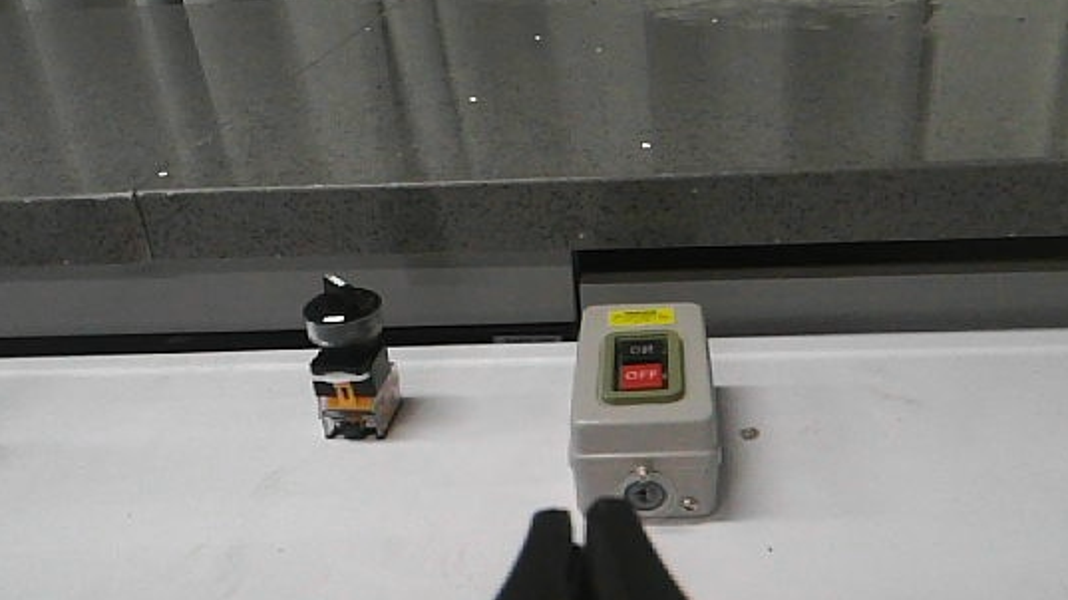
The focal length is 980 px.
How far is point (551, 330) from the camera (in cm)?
54.2
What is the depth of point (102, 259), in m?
0.520
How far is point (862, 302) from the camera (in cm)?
51.7
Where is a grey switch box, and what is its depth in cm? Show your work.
Pixel: (641, 408)
Edge pixels: (571, 411), (718, 411)
Span in the image = 718 - 571 = 147 px
Actual span ≈ 5.7 cm
Depth = focal length × actual span / span in the image = 980 × 5.7 / 147 = 38.0 cm
